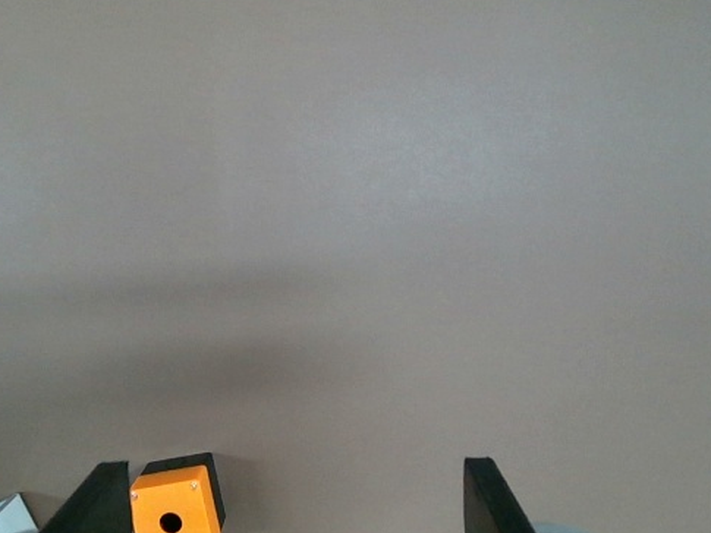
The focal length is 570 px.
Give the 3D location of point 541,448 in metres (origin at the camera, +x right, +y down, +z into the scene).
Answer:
(0.200, 0.196, 0.617)

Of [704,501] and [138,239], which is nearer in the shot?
[138,239]

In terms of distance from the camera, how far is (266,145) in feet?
1.865

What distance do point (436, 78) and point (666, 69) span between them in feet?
0.763

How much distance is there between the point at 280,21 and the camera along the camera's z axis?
1.820 ft

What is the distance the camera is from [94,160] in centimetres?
56.3

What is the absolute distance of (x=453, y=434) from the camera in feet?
2.006

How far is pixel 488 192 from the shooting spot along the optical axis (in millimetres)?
583

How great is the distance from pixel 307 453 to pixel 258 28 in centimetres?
44.2

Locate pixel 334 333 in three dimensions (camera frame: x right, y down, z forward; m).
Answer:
(-0.022, 0.070, 0.594)

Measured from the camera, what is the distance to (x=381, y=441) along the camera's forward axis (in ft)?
1.999

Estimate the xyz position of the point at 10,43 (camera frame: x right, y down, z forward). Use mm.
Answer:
(-343, -223, 546)

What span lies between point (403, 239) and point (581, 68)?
247 millimetres

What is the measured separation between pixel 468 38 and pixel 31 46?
43.5 centimetres

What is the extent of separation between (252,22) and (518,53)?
0.872ft

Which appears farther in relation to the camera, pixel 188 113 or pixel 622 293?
pixel 622 293

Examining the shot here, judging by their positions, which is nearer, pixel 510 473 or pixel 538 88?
pixel 538 88

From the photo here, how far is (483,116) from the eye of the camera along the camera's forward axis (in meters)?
0.574

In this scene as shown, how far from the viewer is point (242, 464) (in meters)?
0.606

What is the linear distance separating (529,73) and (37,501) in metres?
0.687

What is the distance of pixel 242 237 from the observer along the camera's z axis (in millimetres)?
578
